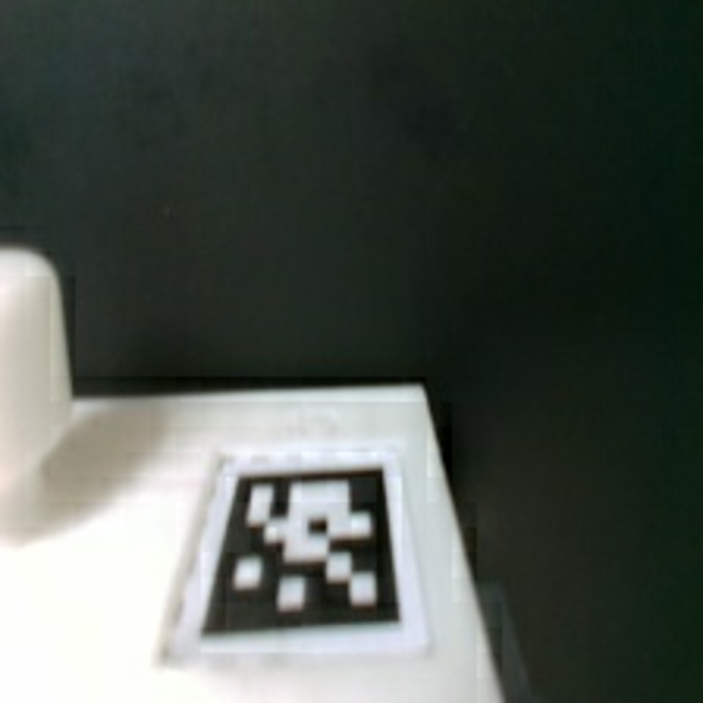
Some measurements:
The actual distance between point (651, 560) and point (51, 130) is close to 0.114 meters.
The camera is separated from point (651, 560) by 0.095 meters.
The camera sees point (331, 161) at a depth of 0.080 meters.
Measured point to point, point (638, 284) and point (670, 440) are 0.019 meters apart.
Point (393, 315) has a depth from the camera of 0.085 meters.
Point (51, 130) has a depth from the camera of 0.078 meters.
